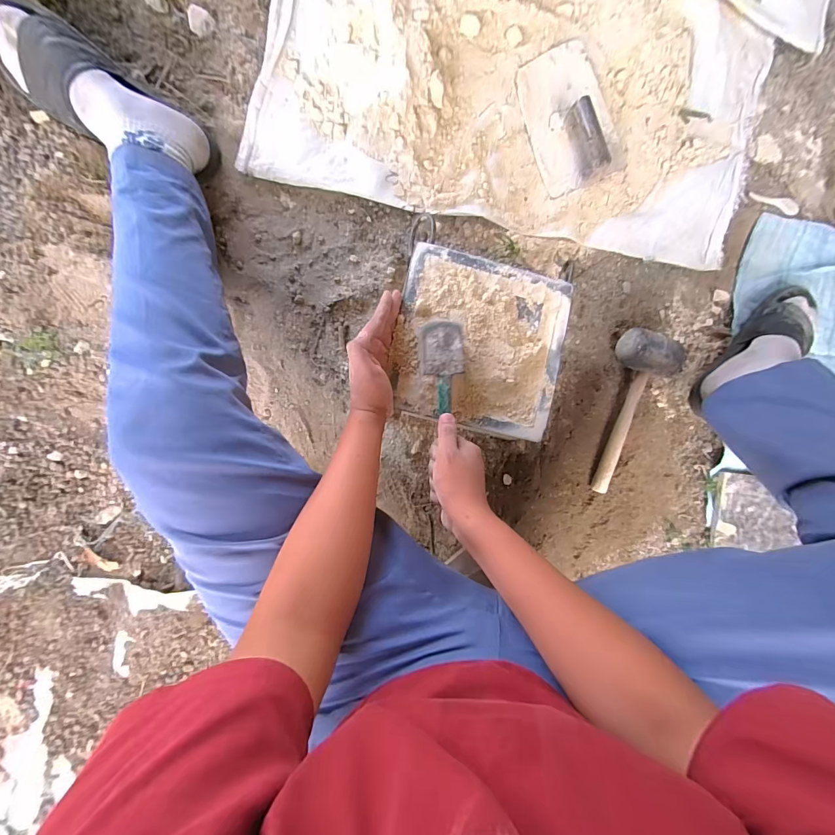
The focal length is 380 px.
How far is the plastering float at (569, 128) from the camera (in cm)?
64.6
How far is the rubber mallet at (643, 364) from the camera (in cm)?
68.4
